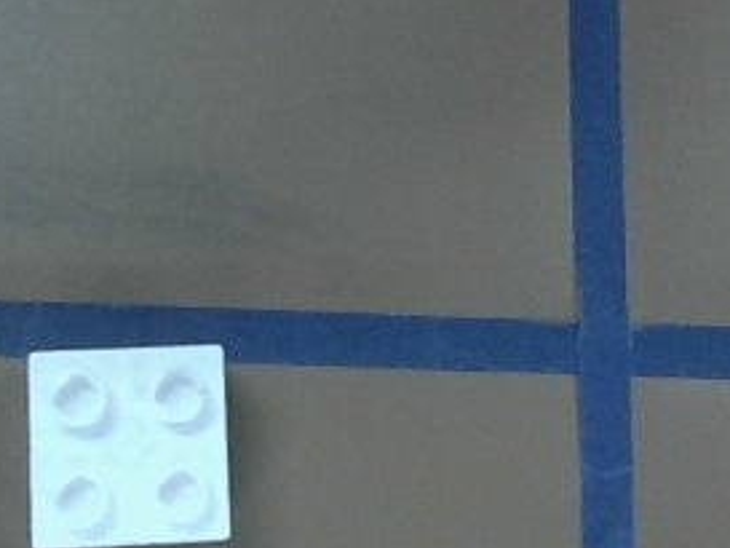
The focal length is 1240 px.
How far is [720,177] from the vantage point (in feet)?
0.80

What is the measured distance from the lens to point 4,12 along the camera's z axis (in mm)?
225

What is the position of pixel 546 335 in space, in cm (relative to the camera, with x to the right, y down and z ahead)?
(3.3, 1.1, 23.2)

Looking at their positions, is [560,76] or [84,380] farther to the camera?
[560,76]

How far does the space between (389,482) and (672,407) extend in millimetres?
55

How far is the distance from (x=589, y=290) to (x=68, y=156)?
0.10 m

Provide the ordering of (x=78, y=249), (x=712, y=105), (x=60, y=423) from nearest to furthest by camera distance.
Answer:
(x=60, y=423) < (x=78, y=249) < (x=712, y=105)

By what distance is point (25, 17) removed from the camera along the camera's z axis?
0.23 m

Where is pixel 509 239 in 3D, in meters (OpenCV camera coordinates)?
(0.027, -0.006, 0.234)

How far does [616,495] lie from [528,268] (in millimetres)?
44

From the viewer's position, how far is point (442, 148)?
0.23m

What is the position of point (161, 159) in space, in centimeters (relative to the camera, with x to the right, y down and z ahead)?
(-3.7, -2.1, 22.6)

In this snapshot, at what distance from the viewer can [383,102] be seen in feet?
0.77

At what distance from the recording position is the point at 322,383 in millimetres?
224

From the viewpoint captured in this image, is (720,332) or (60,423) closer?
(60,423)

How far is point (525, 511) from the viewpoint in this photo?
226 mm

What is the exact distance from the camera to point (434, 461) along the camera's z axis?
0.23 metres

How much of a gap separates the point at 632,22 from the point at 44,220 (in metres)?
0.12

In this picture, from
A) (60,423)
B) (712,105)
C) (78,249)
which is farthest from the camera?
(712,105)

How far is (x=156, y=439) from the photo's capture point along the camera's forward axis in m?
0.20

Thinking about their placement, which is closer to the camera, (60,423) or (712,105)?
(60,423)

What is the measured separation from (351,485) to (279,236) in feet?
0.15
